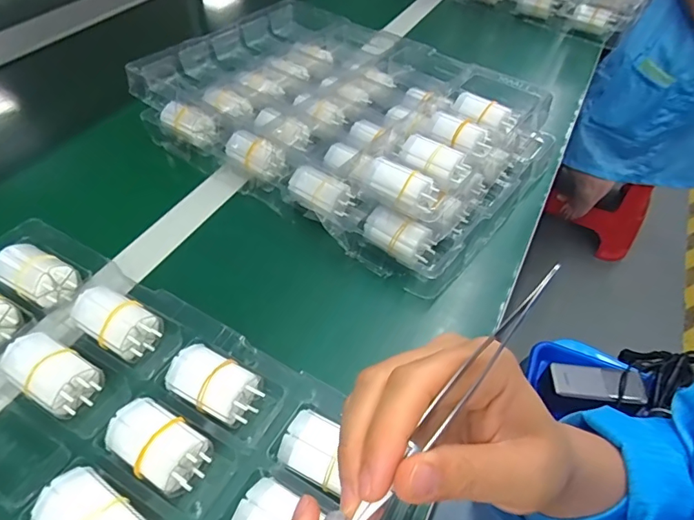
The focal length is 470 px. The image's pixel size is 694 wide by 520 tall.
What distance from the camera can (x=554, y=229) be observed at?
142.2 centimetres

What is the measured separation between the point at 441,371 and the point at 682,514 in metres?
0.17

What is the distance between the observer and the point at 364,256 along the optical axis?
43.6 centimetres

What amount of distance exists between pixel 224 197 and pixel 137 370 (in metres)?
0.21

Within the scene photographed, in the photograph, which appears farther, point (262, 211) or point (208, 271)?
point (262, 211)

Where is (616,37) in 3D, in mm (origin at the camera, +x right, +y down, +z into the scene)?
(445, -366, 793)

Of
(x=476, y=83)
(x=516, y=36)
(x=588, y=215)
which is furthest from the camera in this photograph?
(x=588, y=215)

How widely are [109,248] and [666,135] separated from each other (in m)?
1.49

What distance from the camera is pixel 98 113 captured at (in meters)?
1.24

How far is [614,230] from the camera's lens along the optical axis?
1362mm

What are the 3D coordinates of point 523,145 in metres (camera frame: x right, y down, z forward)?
(0.202, -0.130, 0.545)

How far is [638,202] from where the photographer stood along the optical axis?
1.30 meters

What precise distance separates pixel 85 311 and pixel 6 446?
100mm

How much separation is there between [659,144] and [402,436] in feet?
4.31

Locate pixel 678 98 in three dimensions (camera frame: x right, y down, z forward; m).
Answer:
(0.774, -0.375, 1.111)

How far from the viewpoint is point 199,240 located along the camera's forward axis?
439 mm

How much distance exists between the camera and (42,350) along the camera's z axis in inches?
13.00

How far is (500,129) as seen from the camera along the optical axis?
0.49 meters

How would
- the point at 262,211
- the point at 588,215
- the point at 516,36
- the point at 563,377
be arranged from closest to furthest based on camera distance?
the point at 262,211, the point at 563,377, the point at 516,36, the point at 588,215

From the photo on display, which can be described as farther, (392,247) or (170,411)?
(392,247)

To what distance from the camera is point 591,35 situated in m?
0.80

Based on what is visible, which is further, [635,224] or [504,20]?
[635,224]

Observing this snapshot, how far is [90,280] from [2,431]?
124 millimetres
